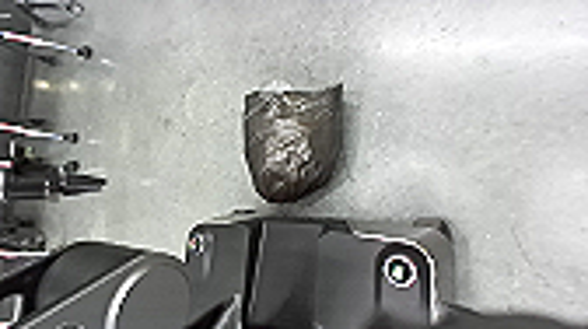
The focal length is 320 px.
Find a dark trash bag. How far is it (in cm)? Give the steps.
Position in the image: (292, 117)
Edges: (294, 92), (294, 201)
Size in pixels = 201 − 92 = 109 px
Actual size ≈ 29.9 cm
Distance from the camera = focal length × actual size ÷ size in pixels = 320 × 29.9 ÷ 109 = 87.8 cm
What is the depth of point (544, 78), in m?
0.717
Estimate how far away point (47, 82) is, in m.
2.192
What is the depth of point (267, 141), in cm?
85.3
